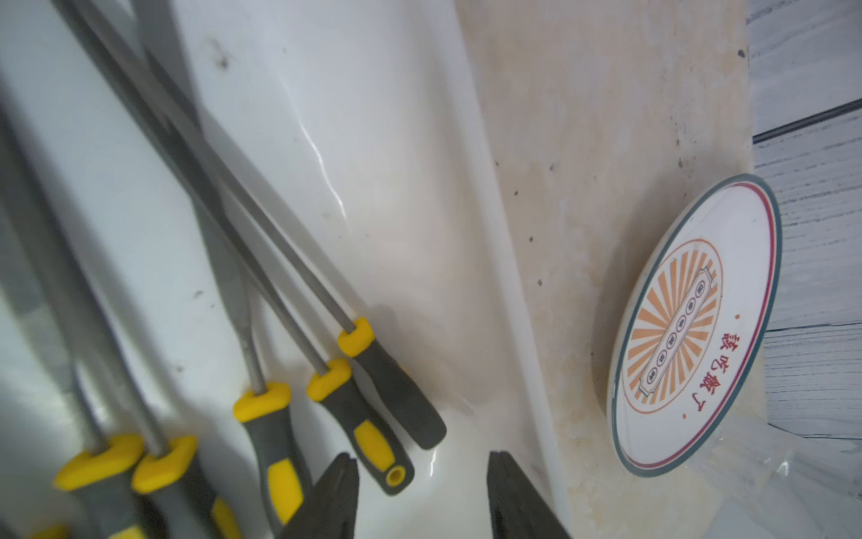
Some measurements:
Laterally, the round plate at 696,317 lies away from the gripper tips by 20 centimetres to the right.
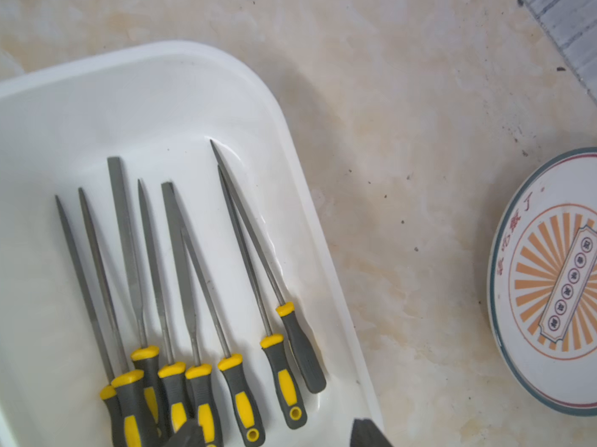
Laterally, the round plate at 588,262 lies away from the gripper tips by 26 centimetres to the right.
